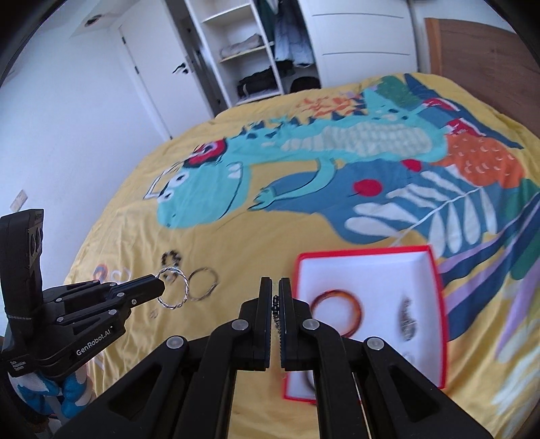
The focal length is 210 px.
Measure point (262, 345) to point (168, 84), straight line. Answer in cm.

219.3 cm.

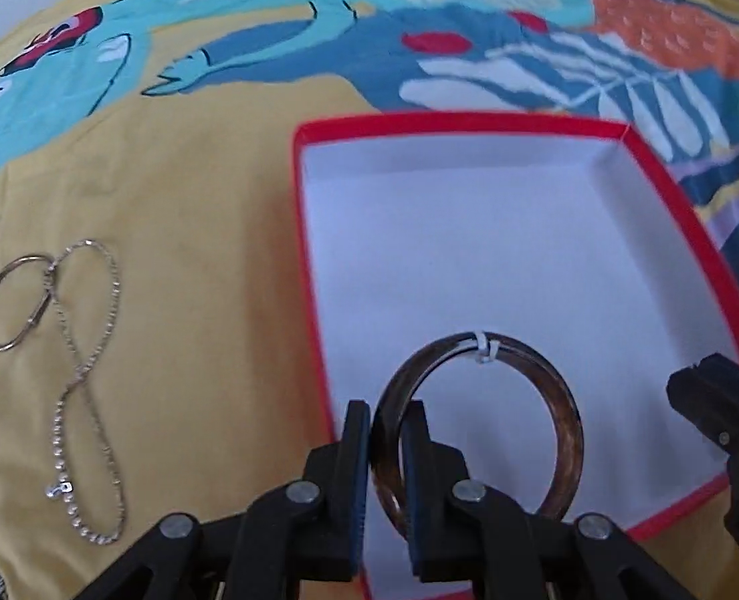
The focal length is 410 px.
Measure point (538, 454) to point (644, 206), straight line. Answer in cm.

16.4 cm.

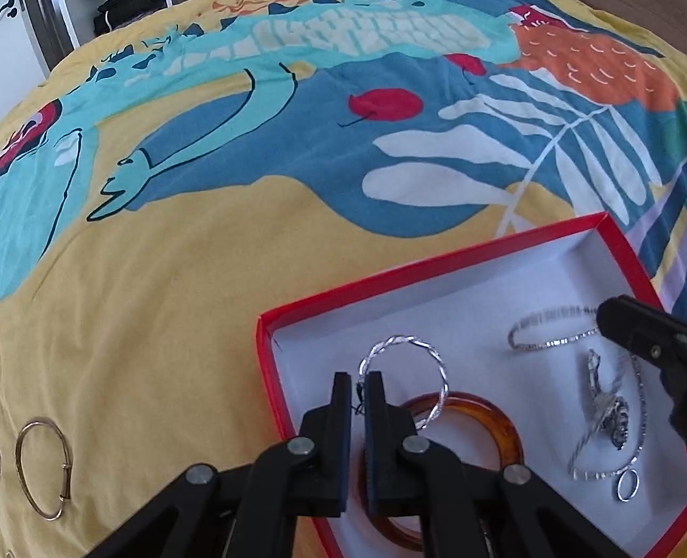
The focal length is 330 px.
Measure point (337, 94) to point (556, 296), straight line. Answer in cm.

23.2 cm.

